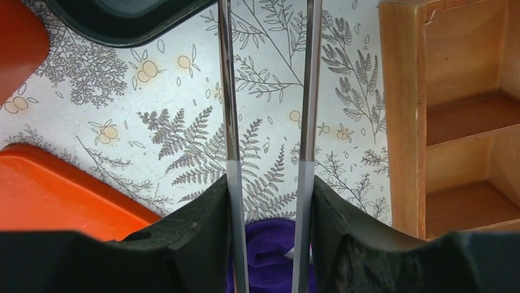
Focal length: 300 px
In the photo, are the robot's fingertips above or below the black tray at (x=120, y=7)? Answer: The robot's fingertips appear below the black tray at (x=120, y=7) in the photo.
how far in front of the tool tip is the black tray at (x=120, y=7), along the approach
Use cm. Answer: 10.1 cm.
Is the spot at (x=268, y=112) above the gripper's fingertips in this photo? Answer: Yes.
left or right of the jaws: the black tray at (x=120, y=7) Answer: Left, I think.
